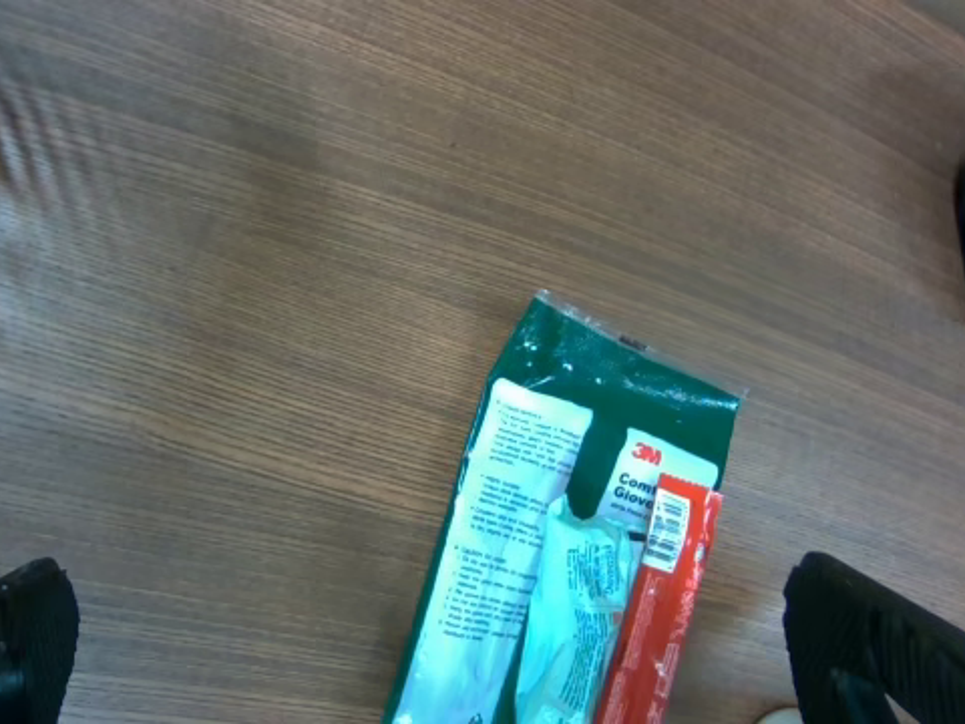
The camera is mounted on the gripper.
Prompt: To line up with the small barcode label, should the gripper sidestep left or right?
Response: Right.

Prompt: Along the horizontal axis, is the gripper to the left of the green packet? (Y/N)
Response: Y.

